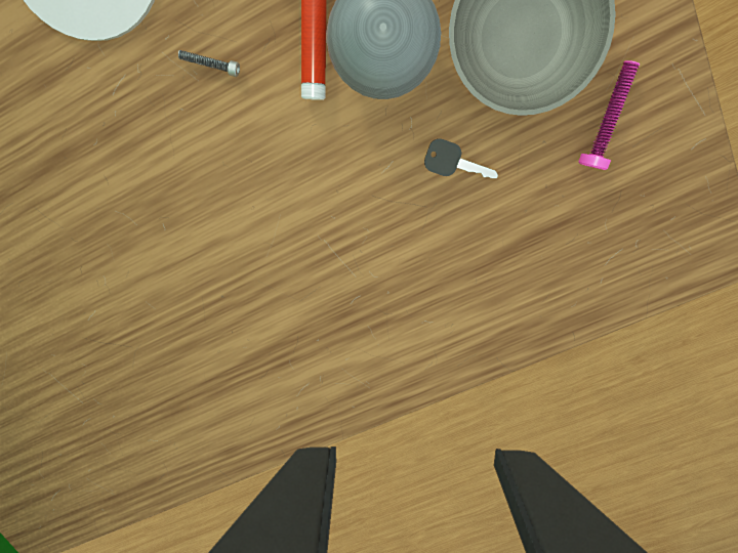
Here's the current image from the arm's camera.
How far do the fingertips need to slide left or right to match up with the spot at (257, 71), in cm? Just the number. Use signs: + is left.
8.4
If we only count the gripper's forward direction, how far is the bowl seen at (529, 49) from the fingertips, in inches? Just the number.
9.9
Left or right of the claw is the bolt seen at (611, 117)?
right
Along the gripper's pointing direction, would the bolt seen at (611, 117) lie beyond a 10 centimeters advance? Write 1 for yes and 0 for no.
1
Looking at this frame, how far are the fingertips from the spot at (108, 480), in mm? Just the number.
438
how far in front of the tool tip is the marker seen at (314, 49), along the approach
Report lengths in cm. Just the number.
24.4
